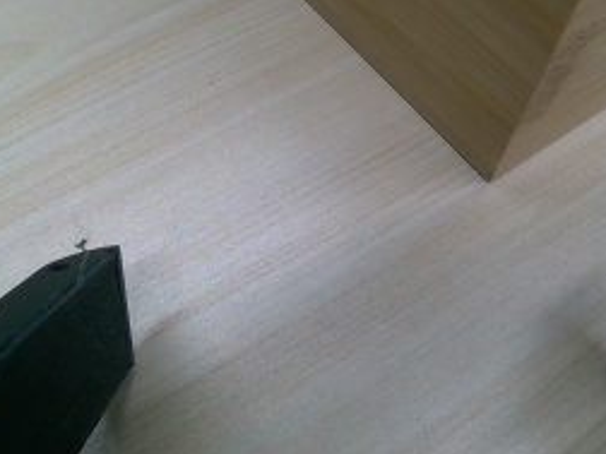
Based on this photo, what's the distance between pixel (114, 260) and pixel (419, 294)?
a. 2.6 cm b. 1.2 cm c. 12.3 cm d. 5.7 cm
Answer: d. 5.7 cm
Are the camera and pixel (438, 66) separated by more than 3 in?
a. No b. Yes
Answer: b. Yes
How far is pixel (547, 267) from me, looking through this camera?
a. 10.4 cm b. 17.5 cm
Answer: a. 10.4 cm
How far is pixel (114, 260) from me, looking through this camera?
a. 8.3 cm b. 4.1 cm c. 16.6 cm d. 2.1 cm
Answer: a. 8.3 cm
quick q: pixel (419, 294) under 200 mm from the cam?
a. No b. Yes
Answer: b. Yes
